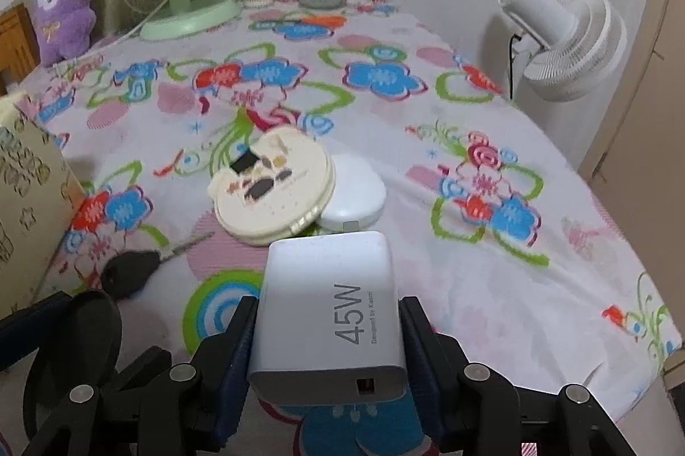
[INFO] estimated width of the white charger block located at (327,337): 4.3 cm
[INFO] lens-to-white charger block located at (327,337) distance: 9.5 cm
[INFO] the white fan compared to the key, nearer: The key
